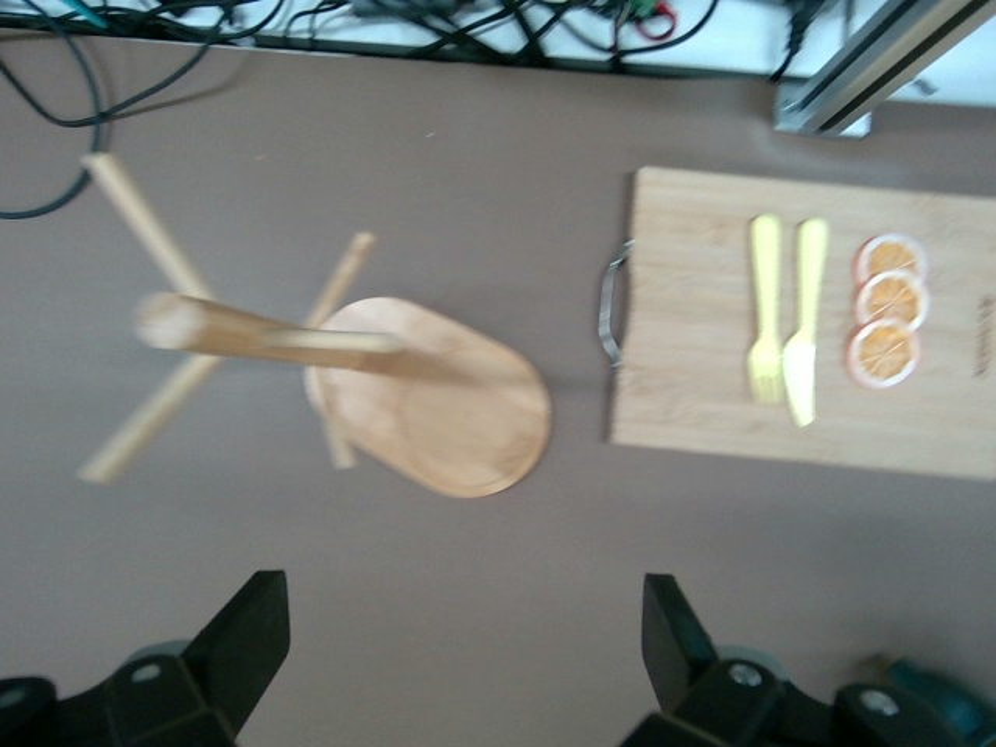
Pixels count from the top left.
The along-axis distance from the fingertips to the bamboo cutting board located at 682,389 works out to 35.2 cm.
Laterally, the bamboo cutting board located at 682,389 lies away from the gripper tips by 16.2 cm to the right.
